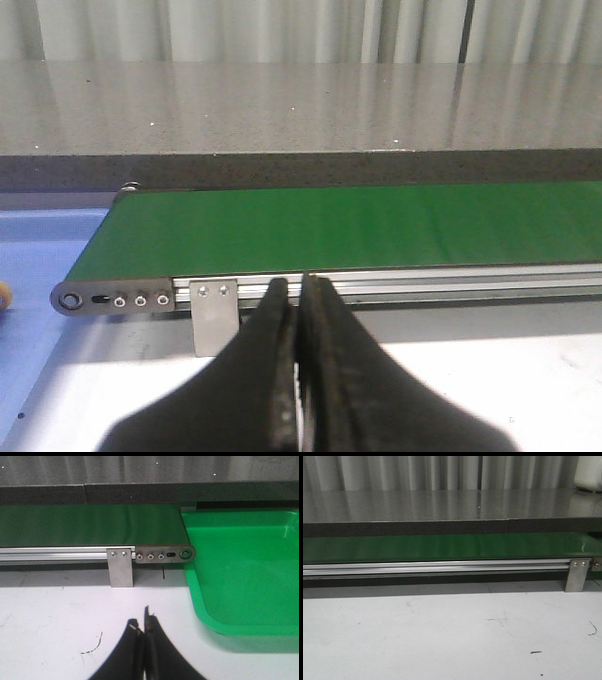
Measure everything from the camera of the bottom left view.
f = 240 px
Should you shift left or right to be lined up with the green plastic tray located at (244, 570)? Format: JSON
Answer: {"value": "right"}
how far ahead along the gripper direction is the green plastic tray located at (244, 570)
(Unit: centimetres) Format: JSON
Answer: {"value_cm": 27}
